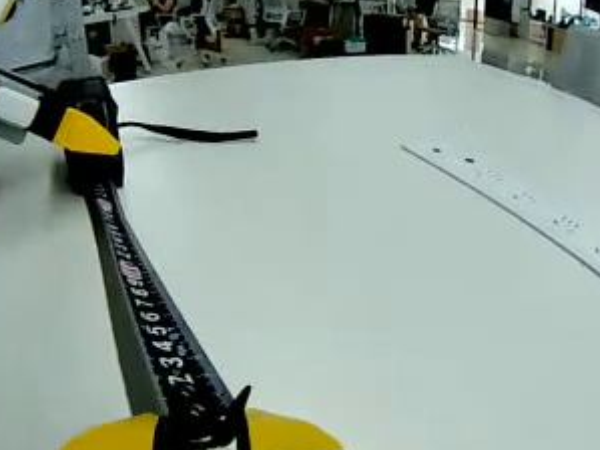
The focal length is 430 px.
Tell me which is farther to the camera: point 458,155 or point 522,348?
point 458,155

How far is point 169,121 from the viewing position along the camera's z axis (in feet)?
1.48

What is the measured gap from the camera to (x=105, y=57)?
12.348 ft

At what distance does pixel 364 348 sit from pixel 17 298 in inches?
7.23

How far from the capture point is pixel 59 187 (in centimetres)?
30.8

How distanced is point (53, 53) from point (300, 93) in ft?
3.25

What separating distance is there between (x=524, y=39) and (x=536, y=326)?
6.46 metres

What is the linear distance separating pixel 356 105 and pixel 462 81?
31.5 centimetres

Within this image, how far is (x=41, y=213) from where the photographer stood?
271 millimetres

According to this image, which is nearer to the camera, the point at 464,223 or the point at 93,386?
the point at 93,386

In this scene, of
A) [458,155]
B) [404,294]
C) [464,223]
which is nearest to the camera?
[404,294]

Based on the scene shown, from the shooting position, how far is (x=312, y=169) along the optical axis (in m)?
0.34

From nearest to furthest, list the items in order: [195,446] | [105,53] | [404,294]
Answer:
[195,446] < [404,294] < [105,53]

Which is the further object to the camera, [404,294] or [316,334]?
[404,294]

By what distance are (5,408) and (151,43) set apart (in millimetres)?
4823

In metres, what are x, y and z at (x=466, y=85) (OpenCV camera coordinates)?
(0.297, -0.232, 0.668)

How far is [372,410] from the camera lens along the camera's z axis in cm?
15.7

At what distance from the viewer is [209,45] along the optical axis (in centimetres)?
437.0

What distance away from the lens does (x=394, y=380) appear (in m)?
0.17

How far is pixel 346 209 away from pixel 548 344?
6.31 inches

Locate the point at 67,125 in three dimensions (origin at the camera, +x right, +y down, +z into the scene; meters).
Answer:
(-0.158, -0.070, 0.255)

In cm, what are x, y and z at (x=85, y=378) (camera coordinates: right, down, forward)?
(-8.9, 6.8, 15.7)

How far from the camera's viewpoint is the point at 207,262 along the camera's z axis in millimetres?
234
